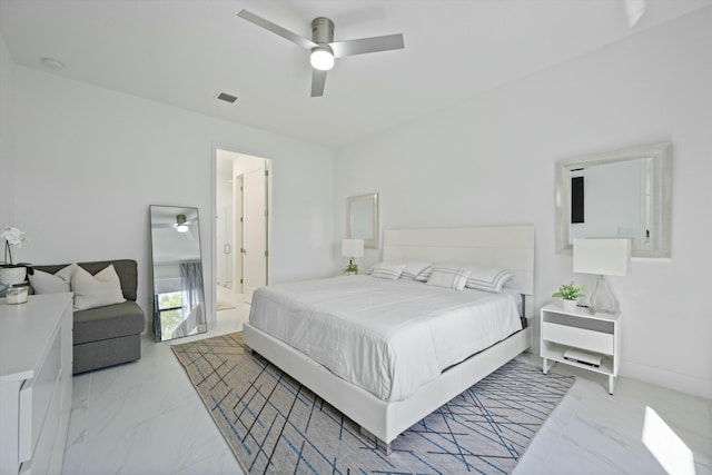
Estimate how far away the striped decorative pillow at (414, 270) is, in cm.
376.0
